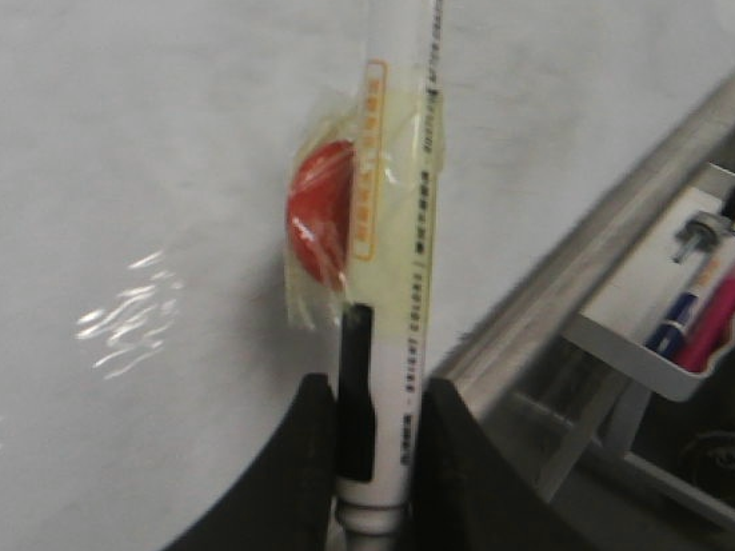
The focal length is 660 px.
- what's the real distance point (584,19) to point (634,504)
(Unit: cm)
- 100 centimeters
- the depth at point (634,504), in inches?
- 42 inches
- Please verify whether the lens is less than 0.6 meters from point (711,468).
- no
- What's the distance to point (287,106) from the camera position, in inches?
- 6 inches
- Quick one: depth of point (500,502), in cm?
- 8 centimeters
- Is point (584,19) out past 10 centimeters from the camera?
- yes
